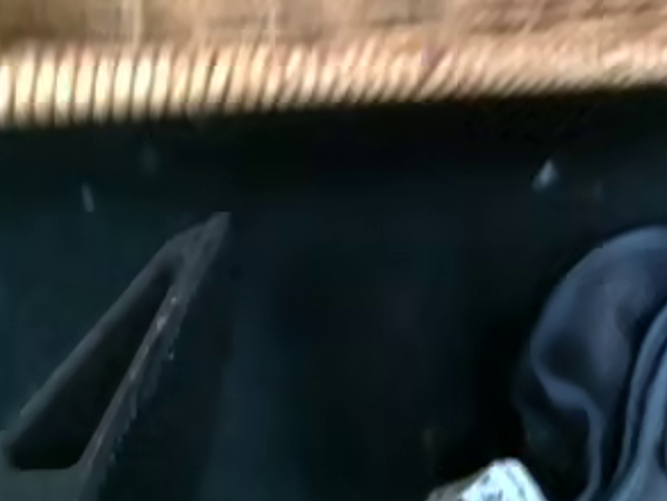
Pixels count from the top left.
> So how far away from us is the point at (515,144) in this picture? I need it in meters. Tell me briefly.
The depth at the point at (515,144) is 0.193 metres.
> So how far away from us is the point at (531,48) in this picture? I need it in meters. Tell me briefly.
The depth at the point at (531,48) is 0.122 metres.
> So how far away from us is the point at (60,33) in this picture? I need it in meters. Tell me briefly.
The depth at the point at (60,33) is 0.173 metres.
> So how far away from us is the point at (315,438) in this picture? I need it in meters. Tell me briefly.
The depth at the point at (315,438) is 0.203 metres.
